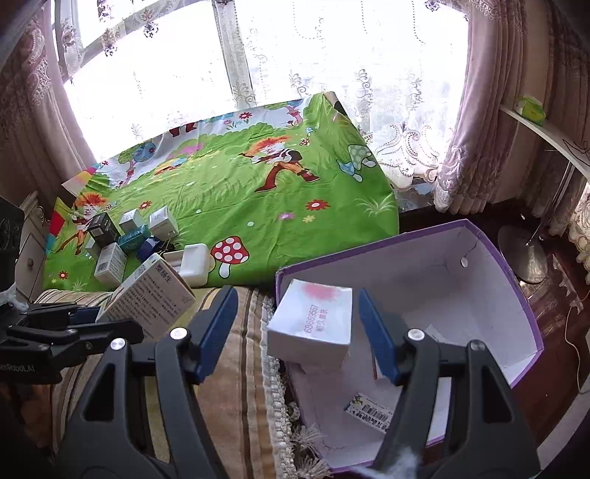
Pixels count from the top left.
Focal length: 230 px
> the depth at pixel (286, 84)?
about 26.5 inches
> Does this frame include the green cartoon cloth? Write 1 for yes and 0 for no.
1
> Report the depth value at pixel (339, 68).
about 25.0 inches
